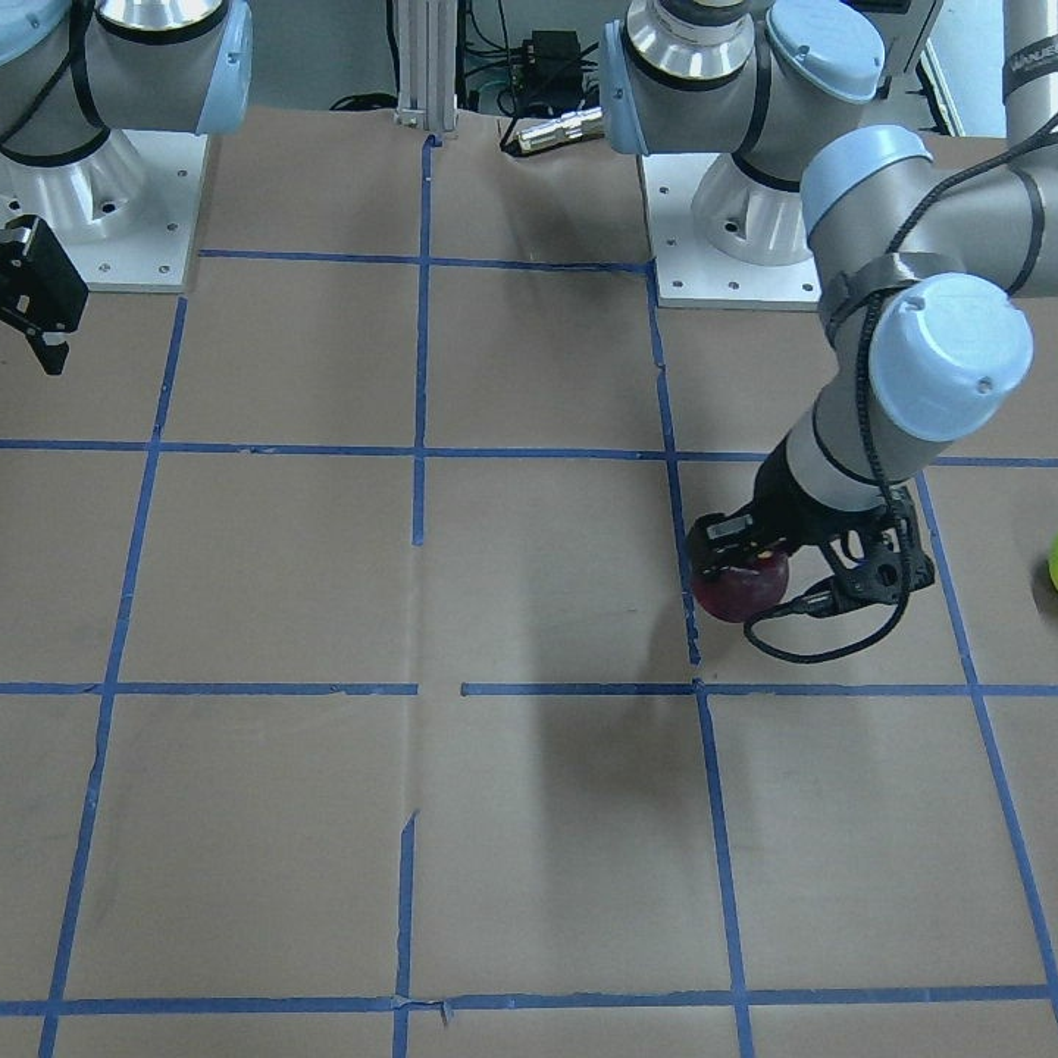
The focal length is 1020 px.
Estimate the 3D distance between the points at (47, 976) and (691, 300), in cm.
84.7
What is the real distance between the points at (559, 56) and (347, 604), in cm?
177.9
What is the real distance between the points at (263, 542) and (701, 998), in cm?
51.6
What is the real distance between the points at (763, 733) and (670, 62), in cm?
58.8
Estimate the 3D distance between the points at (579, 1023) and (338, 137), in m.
0.951
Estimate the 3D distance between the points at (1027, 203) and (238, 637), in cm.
65.4
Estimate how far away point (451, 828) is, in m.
0.799
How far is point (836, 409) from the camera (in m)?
0.583
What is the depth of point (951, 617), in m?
0.906
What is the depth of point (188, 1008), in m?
0.724
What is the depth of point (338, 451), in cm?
96.2
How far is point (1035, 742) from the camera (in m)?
0.857
